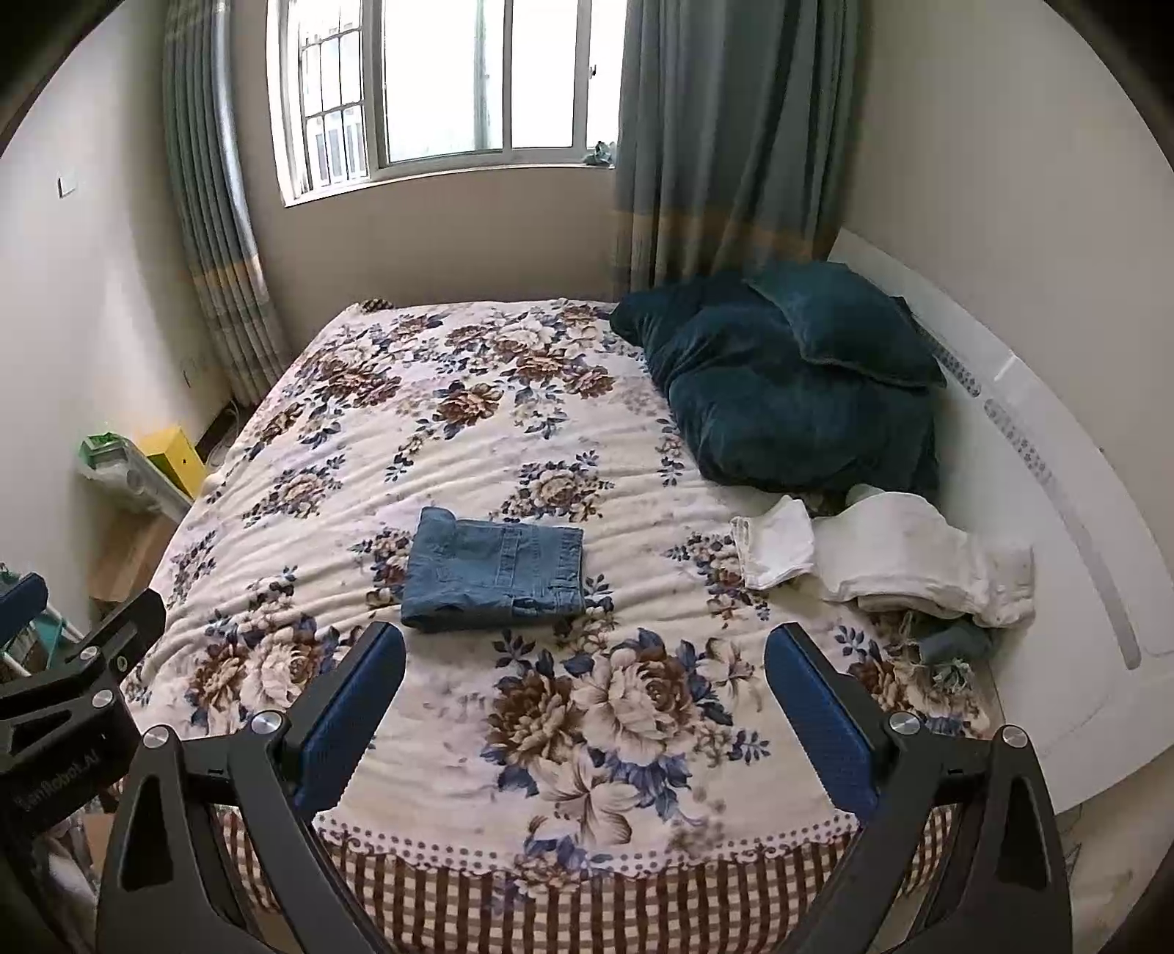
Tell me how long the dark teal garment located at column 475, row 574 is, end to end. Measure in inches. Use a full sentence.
The actual length of the dark teal garment located at column 475, row 574 is close to 11.7 inches.
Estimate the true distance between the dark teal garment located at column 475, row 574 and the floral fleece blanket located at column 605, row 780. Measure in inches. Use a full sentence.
As the crow flies, the dark teal garment located at column 475, row 574 to the floral fleece blanket located at column 605, row 780 is 15.3 inches.
